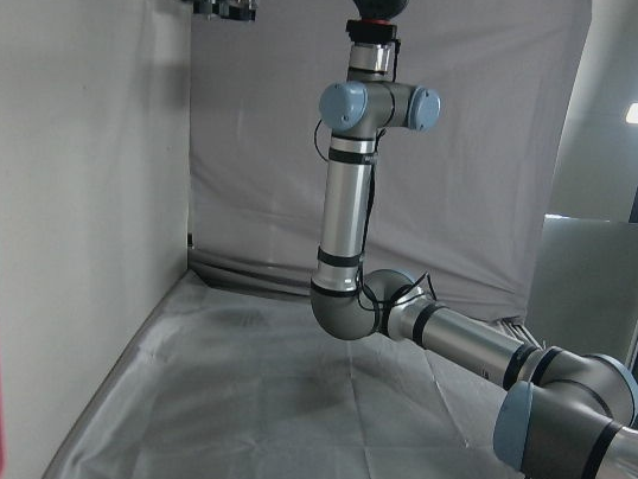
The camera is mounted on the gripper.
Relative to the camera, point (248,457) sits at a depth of 88cm.
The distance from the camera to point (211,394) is 102cm.
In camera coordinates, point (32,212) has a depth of 66cm.
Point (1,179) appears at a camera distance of 59cm.
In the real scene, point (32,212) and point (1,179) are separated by 8cm, point to point.
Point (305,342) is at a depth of 125cm.
